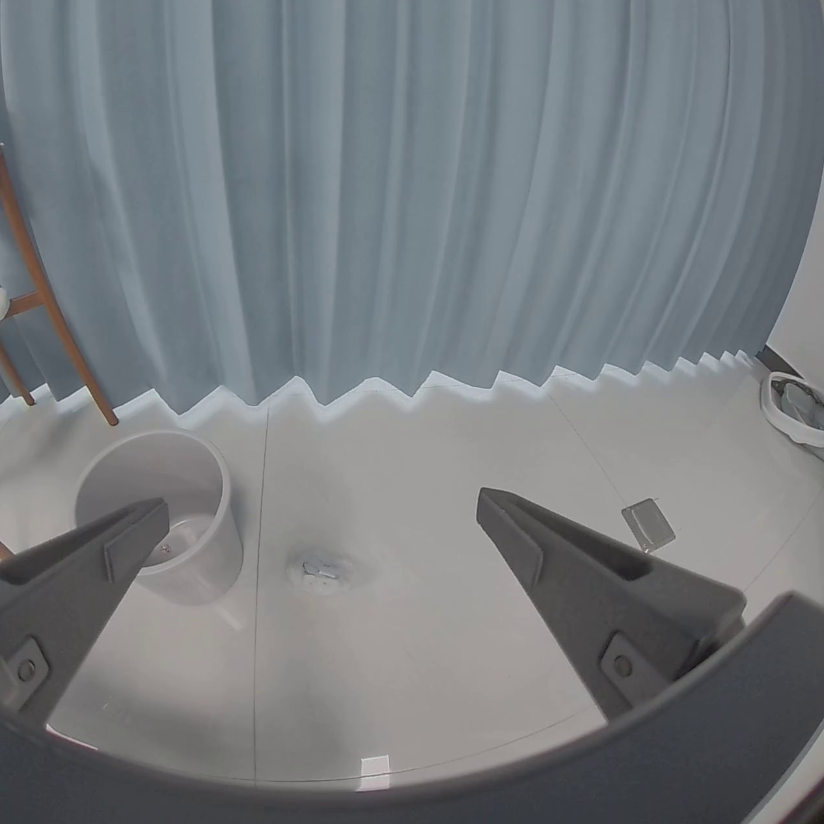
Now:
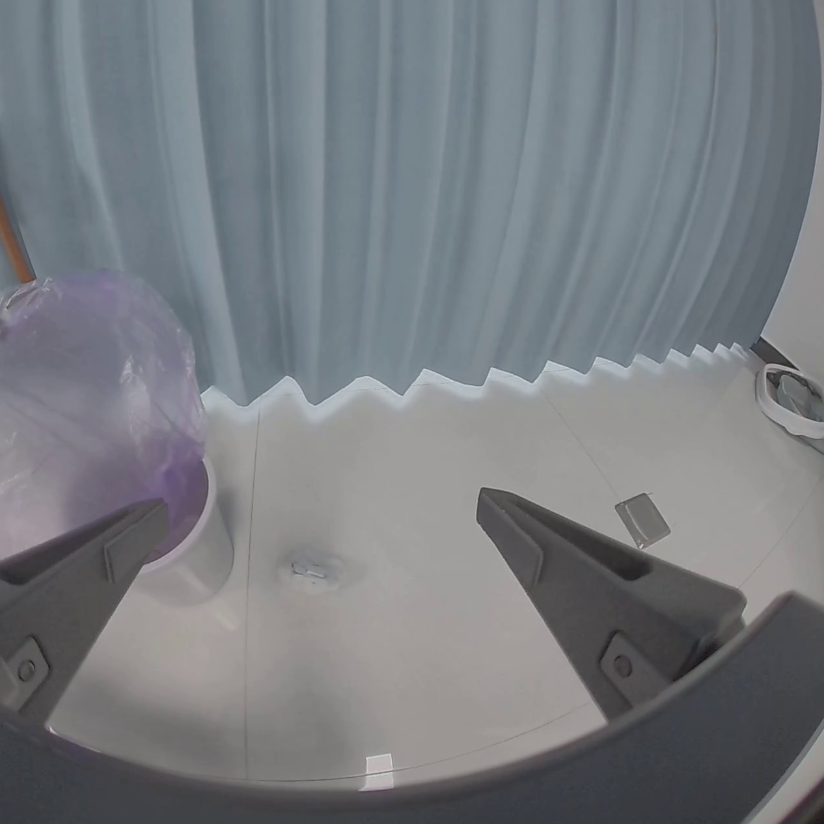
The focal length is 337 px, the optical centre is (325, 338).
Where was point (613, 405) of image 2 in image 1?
[619, 410]
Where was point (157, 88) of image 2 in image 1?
[173, 85]
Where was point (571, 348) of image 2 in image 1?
[579, 353]
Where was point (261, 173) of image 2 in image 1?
[277, 173]
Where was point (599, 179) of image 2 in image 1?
[611, 186]
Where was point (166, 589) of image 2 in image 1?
[176, 588]
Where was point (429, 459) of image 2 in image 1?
[438, 462]
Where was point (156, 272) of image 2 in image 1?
[168, 270]
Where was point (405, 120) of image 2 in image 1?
[422, 123]
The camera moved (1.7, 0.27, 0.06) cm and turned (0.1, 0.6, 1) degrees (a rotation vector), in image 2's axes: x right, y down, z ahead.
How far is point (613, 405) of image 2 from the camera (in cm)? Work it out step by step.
Match in image 1: (619, 410)
Lens distortion: too large to triangulate
Depth by eye ≈ 71.3 cm
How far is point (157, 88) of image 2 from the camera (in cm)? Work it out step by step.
Match in image 1: (173, 85)
Lens distortion: too large to triangulate
Depth by eye ≈ 46.5 cm
